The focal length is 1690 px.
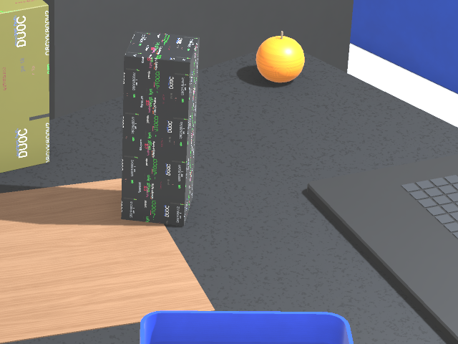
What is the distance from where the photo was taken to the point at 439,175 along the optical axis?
1.96m

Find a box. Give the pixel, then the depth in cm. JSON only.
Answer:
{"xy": [159, 127], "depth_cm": 179.8}

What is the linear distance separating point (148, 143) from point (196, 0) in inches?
59.15

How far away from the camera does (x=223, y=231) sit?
185.0 centimetres

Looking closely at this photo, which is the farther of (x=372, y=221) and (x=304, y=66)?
(x=304, y=66)

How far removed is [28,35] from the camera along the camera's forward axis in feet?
6.16

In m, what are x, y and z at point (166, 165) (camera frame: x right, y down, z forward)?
(-0.068, -0.007, 1.818)

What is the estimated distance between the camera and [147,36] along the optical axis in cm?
180.7

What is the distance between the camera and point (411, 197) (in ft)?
6.27

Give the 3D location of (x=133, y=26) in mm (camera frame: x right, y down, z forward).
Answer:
(-181, -276, 3193)

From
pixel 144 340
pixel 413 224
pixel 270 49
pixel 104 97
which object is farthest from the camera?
pixel 104 97

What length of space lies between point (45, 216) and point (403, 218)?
396 mm

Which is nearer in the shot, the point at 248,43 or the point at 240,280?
the point at 240,280

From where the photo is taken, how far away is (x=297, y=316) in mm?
1647

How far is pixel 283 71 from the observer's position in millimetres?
2155

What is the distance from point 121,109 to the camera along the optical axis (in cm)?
209.8

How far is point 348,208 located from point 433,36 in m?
1.91

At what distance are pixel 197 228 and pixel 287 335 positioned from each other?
236 mm
